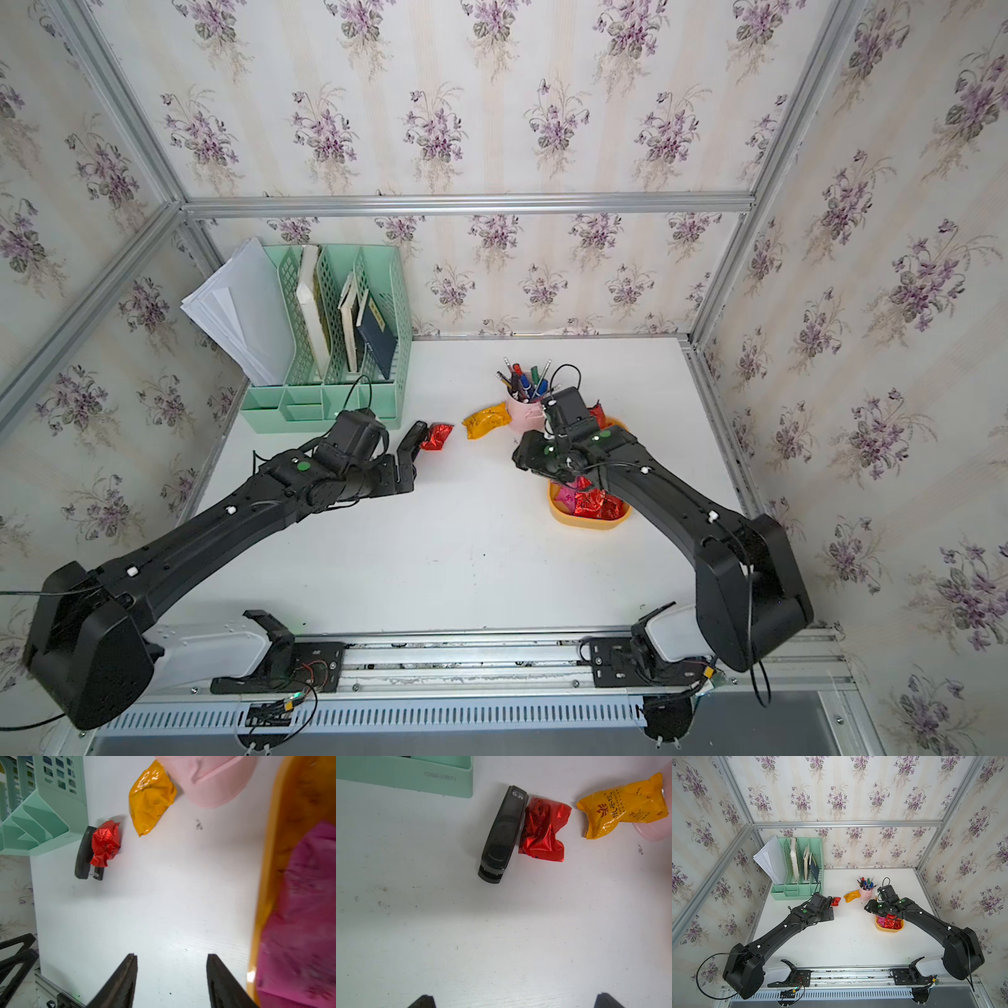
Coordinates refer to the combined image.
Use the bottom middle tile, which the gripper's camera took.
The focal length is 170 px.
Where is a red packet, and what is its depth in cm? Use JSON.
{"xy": [544, 829], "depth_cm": 19.6}
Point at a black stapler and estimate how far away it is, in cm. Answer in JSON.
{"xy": [503, 834], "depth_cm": 18.0}
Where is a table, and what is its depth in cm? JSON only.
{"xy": [513, 927], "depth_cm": 21.8}
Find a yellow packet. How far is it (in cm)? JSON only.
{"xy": [623, 806], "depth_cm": 21.6}
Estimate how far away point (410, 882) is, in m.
0.193
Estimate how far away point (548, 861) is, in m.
0.235
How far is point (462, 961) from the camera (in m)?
0.201
